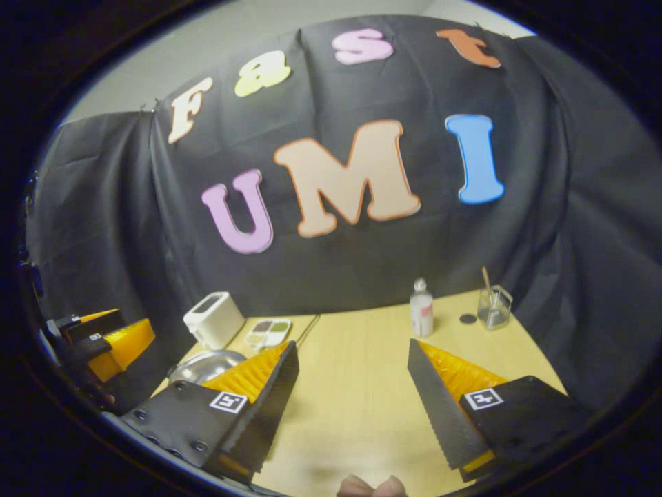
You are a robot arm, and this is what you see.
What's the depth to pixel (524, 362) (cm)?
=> Roughly 32 cm from the viewpoint.
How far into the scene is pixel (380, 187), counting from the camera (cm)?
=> Around 61 cm.
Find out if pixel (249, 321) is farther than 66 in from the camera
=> no
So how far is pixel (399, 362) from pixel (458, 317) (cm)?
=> My estimate is 26 cm.
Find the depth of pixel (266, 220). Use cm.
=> 71 cm, roughly.
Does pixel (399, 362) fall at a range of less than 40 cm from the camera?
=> no
